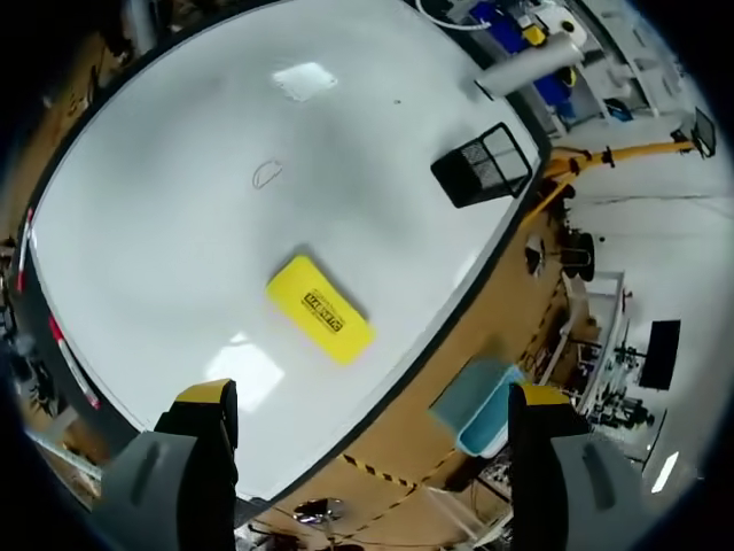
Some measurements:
Looking at the point at <563, 199> and the eraser at pixel <319, 309>, what sits nearer the lens is the eraser at pixel <319, 309>.
In camera coordinates, the point at <229, 370> has a depth of eight inches.
In camera coordinates, the point at <446, 177> has a depth of eleven inches.
The estimated distance from the point at <434, 463> to the point at <307, 474> is sixty-five inches.
The scene depth at the point at <396, 349> is eleven inches.
When the point at <184, 226> and the point at <434, 463> are compared by camera distance, the farther is the point at <434, 463>.
In the real scene, the point at <184, 226> and the eraser at pixel <319, 309> are separated by six inches, point to point.
Between the point at <396, 349> and the point at <229, 370>, the distance is seven inches.
